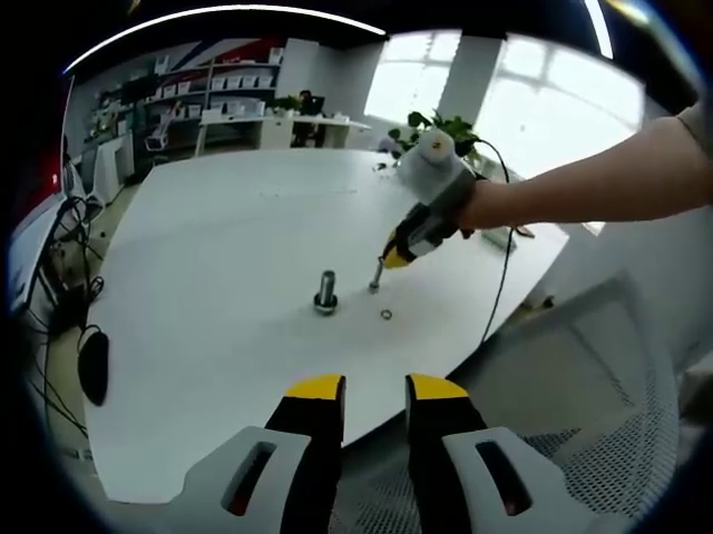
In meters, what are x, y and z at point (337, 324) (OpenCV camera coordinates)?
(-0.048, 0.076, 0.333)

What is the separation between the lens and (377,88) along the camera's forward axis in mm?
3535

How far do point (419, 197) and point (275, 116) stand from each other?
3.536 m

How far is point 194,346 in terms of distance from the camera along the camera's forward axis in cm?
23.8

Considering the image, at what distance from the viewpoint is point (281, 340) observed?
28.8cm

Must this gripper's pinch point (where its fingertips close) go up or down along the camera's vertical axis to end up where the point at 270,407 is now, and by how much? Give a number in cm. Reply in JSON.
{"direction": "down", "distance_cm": 10.3}

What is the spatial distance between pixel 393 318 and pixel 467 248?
0.371 meters

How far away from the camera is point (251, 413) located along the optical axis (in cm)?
20.3

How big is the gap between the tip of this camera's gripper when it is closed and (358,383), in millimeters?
170

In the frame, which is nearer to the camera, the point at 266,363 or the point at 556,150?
the point at 266,363

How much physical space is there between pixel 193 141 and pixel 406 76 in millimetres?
4414

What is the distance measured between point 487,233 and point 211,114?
9.986ft

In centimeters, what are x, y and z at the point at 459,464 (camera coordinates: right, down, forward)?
(2.4, 5.2, 4.5)

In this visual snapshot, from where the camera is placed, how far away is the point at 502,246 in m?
0.685

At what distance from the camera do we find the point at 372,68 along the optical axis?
3.384 metres

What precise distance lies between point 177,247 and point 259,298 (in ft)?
0.790

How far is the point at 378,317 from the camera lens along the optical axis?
1.182ft

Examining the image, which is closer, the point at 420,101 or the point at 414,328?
the point at 414,328

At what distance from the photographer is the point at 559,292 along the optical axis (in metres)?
1.851

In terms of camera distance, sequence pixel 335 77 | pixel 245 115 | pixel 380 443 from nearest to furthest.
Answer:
pixel 380 443 < pixel 245 115 < pixel 335 77

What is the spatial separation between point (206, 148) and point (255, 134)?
4.101 ft

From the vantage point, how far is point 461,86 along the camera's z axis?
7.841 feet

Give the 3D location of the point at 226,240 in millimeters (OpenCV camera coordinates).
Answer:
(-291, -62, 413)

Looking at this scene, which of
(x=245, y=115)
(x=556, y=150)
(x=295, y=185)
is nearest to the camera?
(x=295, y=185)

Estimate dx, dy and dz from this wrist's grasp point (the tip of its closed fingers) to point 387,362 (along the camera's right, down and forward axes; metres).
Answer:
(0.025, 0.072, 0.178)

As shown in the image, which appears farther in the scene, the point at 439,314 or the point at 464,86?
the point at 464,86

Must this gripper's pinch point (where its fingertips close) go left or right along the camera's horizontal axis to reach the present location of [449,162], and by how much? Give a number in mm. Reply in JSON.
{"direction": "right", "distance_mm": 82}
